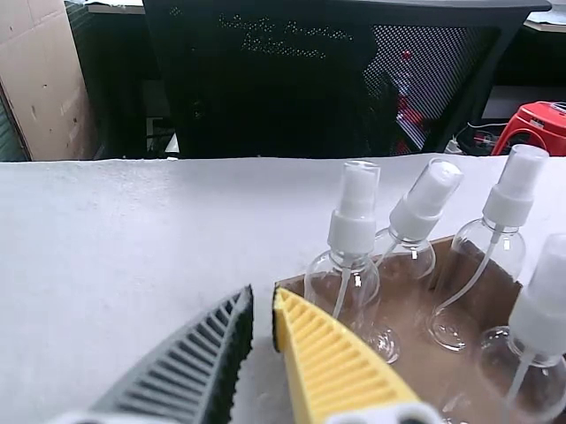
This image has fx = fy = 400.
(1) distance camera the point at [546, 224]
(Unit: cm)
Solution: about 42.9 centimetres
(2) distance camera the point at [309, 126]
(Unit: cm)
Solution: about 60.9 centimetres
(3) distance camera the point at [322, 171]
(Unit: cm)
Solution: about 49.9 centimetres
